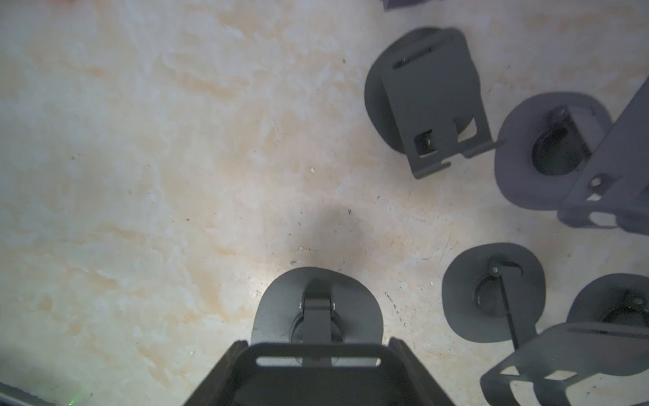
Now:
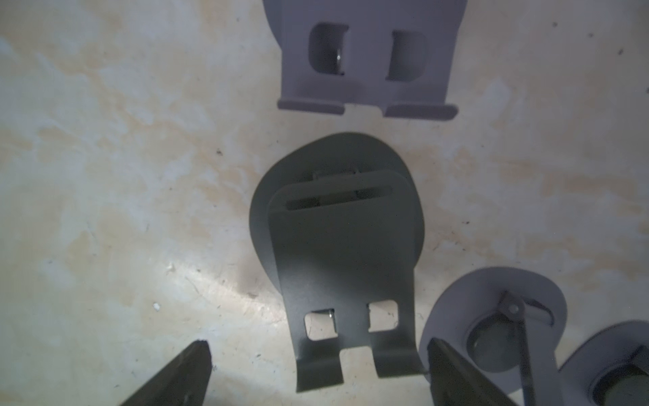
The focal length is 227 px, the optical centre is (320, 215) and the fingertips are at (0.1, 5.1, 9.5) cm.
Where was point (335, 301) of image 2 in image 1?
[431, 122]
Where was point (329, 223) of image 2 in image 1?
[418, 71]
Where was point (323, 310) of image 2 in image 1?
[425, 132]
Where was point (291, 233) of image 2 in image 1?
[396, 83]
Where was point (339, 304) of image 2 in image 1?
[434, 123]
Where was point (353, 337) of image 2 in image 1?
[447, 148]
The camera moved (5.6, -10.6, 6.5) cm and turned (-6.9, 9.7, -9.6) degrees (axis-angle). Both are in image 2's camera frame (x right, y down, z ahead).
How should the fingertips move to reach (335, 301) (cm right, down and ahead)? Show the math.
In image 1: (431, 122)
Lens distortion: small, but non-square pixels can throw off triangulation
Depth by eye ≈ 10.2 cm
Right of the camera ≈ 0.7 cm
Down from the camera ≈ 3.6 cm
Offset = (right, down, depth) - fingertips = (0.7, 3.6, 10.2) - (0.1, 5.1, 9.5) = (0.6, -1.5, 0.7) cm
Would closing now pinch that exact spot? maybe
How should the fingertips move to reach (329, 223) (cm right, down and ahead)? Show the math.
In image 1: (418, 71)
Lens distortion: small, but non-square pixels can throw off triangulation
Depth by eye ≈ 9.3 cm
Right of the camera = (x - centre x) · depth / focal length = (329 - 320) · 9.3 / 227 = 0.4 cm
Down from the camera = (y - centre y) · depth / focal length = (223 - 215) · 9.3 / 227 = 0.3 cm
Offset = (right, down, depth) - fingertips = (0.4, 0.3, 9.3) - (0.1, 5.1, 9.5) = (0.3, -4.8, -0.2) cm
Would closing now pinch that exact spot? no
